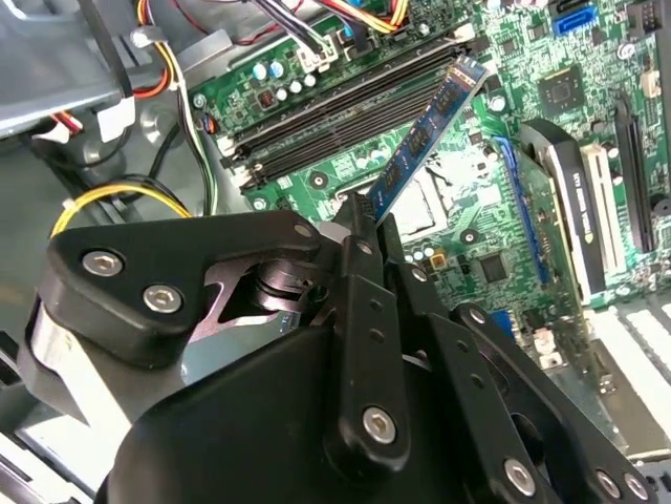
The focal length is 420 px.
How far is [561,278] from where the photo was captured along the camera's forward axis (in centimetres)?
22.3

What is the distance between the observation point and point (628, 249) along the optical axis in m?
0.27

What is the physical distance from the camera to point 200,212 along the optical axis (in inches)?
11.72

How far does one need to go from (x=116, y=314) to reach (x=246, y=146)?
19.6 centimetres

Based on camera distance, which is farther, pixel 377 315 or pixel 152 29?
pixel 152 29

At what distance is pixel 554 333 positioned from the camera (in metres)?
0.28

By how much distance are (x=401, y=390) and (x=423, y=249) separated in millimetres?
212

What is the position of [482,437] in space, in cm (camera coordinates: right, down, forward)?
(2.6, 3.3, 7.2)

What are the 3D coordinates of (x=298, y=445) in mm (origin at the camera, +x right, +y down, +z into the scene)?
(-6, 30, 64)

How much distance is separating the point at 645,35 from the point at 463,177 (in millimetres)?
111

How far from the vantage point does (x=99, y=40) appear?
0.17 metres

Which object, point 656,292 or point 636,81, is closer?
point 636,81

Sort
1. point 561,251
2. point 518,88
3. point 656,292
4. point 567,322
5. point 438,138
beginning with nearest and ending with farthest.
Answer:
point 438,138, point 561,251, point 518,88, point 567,322, point 656,292

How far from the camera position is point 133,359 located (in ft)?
0.23

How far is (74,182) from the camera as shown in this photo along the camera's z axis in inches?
11.28

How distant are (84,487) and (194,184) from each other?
0.18 meters

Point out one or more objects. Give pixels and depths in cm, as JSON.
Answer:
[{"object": "motherboard", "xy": [493, 263], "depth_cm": 28.1}, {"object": "ram", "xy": [426, 131], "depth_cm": 15.0}]

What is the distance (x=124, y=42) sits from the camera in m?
0.21
